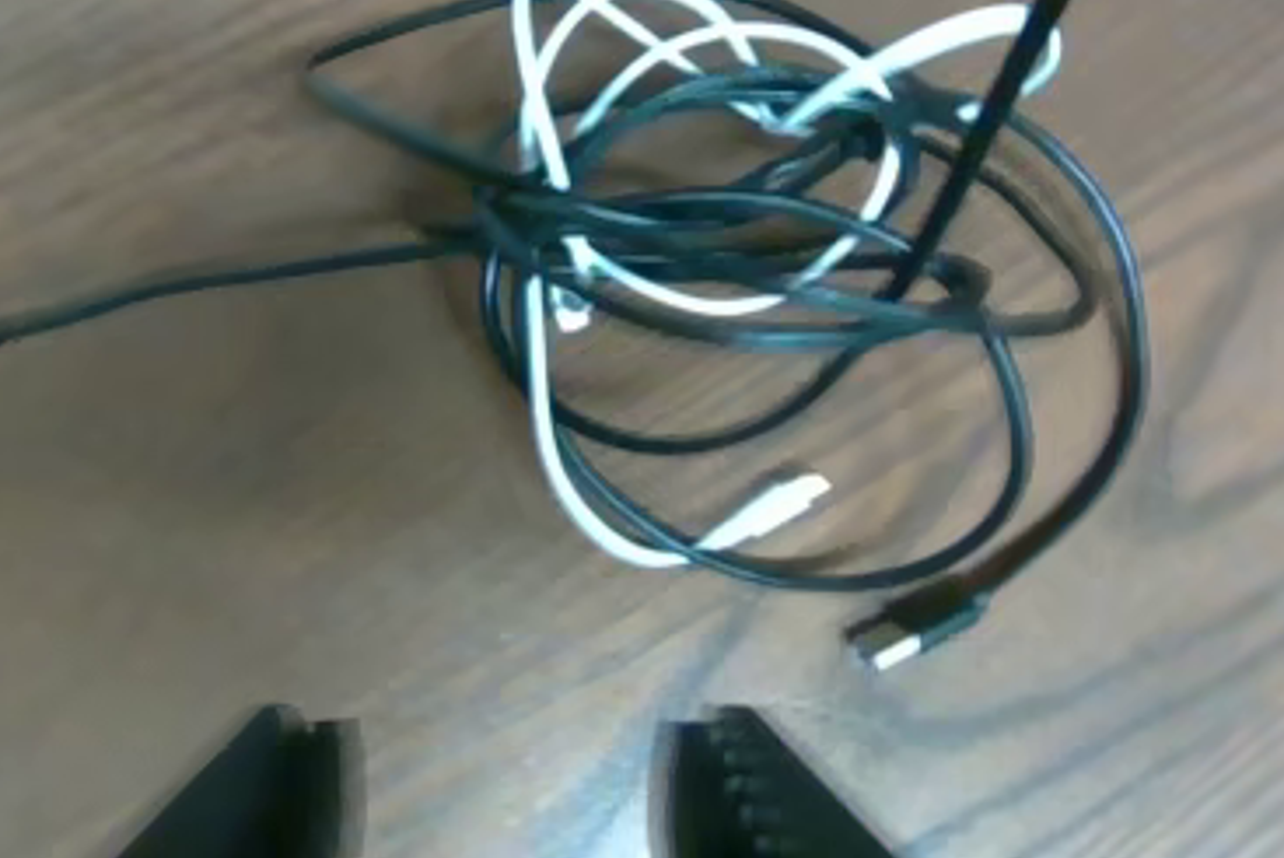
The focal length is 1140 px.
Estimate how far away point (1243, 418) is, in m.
0.310
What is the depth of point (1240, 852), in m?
0.279
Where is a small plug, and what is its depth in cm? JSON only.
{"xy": [932, 614], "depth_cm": 29.6}
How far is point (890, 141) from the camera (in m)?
0.317
